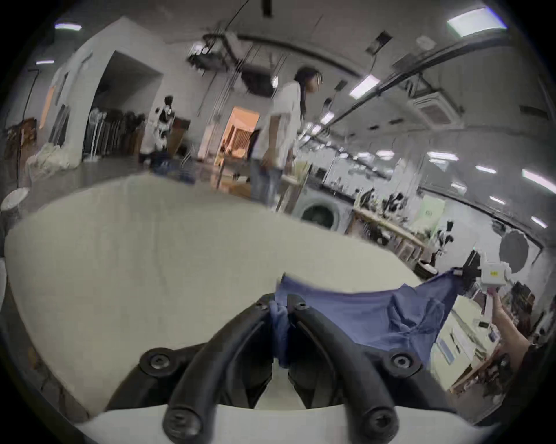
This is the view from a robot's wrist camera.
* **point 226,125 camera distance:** 5565 millimeters
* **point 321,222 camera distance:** 1712 millimeters
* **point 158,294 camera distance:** 259 millimeters
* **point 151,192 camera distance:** 584 millimeters
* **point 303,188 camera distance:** 1551 millimeters
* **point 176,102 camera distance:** 3587 millimeters
